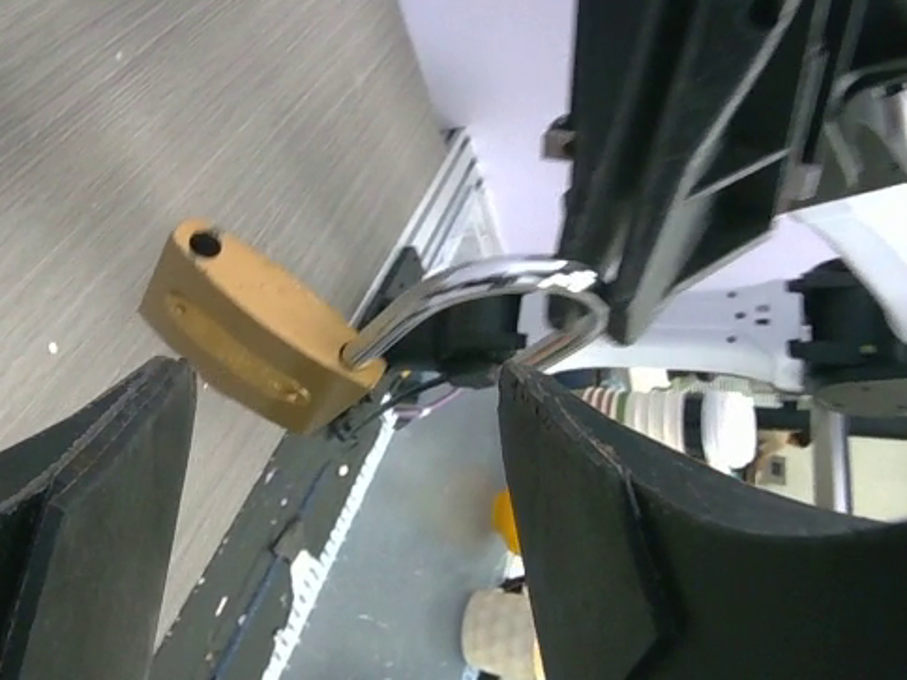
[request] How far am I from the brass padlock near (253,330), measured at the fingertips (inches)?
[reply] 1.2
